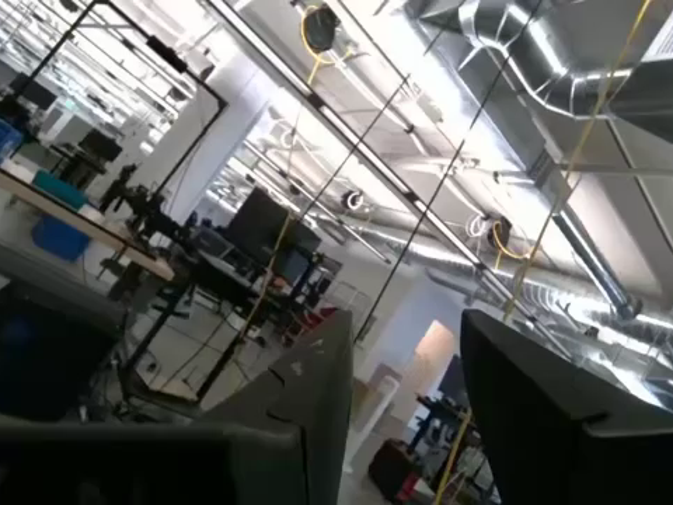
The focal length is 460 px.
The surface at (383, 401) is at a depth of 4.26 m.
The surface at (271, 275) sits 2.82 m from the camera.
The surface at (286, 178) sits 4.65 m from the camera.
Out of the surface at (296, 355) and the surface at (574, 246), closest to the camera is the surface at (296, 355).
